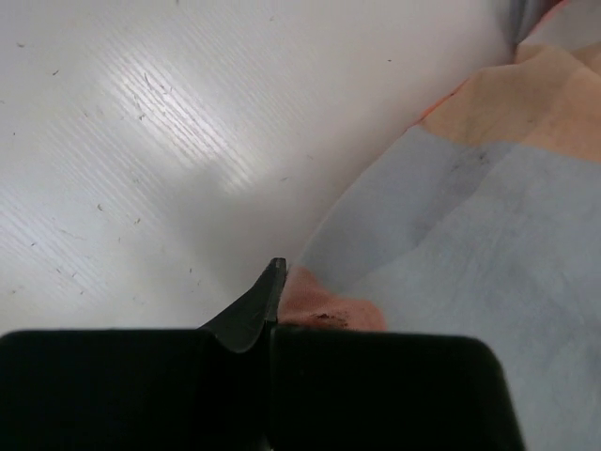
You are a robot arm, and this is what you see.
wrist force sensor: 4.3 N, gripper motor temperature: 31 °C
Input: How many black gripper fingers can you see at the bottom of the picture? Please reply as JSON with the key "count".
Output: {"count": 2}
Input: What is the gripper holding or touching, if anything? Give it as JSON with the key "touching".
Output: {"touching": "a piece of fabric with grey and orange areas"}
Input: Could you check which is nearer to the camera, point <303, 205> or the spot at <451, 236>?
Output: spot at <451, 236>
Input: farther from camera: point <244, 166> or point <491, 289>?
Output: point <244, 166>
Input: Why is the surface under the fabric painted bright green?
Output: The surface isn't green; it's a whitish, pale grey with small dark specks.
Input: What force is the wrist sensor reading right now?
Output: 4.3 N
